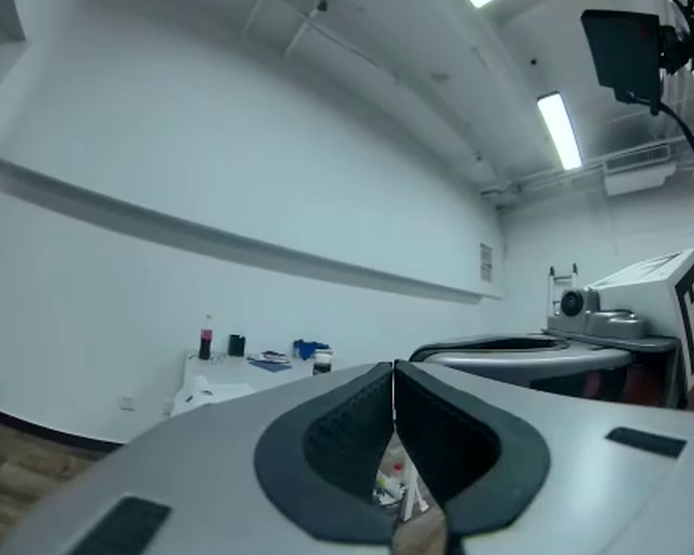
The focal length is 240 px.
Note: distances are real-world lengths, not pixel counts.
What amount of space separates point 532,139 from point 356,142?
2194 mm

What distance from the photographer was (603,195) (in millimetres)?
2121

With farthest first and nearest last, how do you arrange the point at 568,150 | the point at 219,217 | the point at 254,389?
the point at 568,150 → the point at 219,217 → the point at 254,389

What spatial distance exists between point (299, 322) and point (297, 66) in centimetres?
215.6

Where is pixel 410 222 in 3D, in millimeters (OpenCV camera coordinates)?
(628, -542, 2284)

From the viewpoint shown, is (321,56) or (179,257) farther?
(321,56)

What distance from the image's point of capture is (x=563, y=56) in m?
1.065

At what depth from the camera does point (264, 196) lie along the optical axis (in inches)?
60.69

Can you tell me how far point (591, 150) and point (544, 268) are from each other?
181.4 cm

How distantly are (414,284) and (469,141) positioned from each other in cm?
175.8

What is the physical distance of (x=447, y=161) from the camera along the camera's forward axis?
2.709m

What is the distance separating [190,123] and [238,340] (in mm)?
1407

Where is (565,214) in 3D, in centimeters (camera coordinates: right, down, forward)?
(319.9, -84.9, 261.2)

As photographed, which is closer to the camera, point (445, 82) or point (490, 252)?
point (445, 82)

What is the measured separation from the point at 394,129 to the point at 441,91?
2.084ft

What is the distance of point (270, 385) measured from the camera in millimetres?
1077

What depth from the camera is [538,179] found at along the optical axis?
251.0 centimetres

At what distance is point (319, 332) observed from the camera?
1885mm

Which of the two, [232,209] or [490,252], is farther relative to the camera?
[490,252]

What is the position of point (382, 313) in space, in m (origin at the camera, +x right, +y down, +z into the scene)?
(0.319, 0.337, 2.224)

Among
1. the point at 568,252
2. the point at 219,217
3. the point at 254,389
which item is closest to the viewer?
the point at 254,389

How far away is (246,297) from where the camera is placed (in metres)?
1.610

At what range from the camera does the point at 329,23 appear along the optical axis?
1.279 meters
